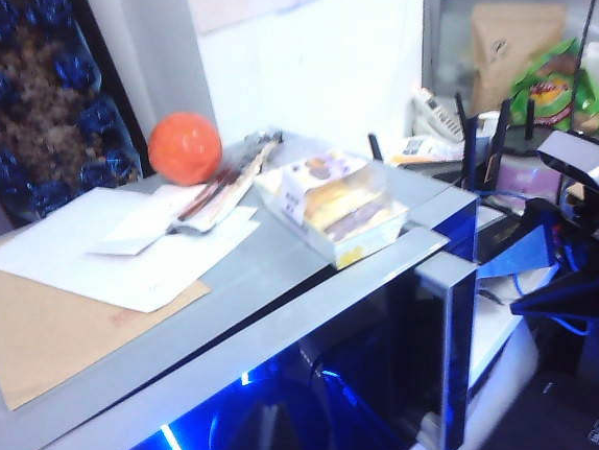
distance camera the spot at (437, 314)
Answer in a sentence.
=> The camera is separated from the spot at (437, 314) by 37.7 cm.
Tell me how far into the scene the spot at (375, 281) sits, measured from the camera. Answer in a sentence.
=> The photo places the spot at (375, 281) at a depth of 35.7 cm.
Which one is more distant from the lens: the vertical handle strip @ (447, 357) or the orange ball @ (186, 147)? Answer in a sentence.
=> Between the vertical handle strip @ (447, 357) and the orange ball @ (186, 147), the one lying at greater depth is the orange ball.
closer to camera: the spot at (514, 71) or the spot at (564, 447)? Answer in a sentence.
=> Of the spot at (514, 71) and the spot at (564, 447), the one in front from the camera's view is the spot at (564, 447).
